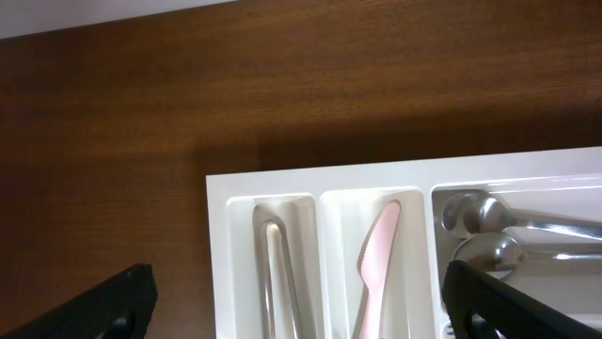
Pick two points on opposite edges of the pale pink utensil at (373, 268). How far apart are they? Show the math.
Real span ≈ 2.3 cm
Edges: (361, 266), (386, 271)
Span in the image = √((386 − 361)² + (271 − 266)²) = 25 px
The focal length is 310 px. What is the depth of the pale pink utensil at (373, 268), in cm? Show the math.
Distance from the camera = focal length × real span ÷ span in the image = 310 × 2.3 ÷ 25 = 28.5 cm
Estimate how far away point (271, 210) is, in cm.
29.4
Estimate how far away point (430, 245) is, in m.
0.229
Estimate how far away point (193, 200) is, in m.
0.316
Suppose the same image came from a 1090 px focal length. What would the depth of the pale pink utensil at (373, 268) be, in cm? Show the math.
Distance from the camera = focal length × real span ÷ span in the image = 1090 × 2.3 ÷ 25 = 100.3 cm
